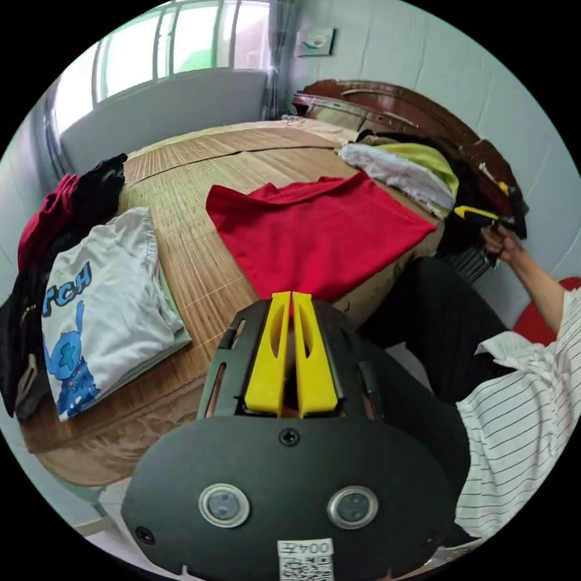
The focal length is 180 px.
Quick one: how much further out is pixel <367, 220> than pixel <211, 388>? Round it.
I'd say 15 in.
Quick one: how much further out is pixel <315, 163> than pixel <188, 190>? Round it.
I'd say 9 in.
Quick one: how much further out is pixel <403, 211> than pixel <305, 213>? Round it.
I'd say 4 in.
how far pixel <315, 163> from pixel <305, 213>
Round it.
They're about 18 in apart.
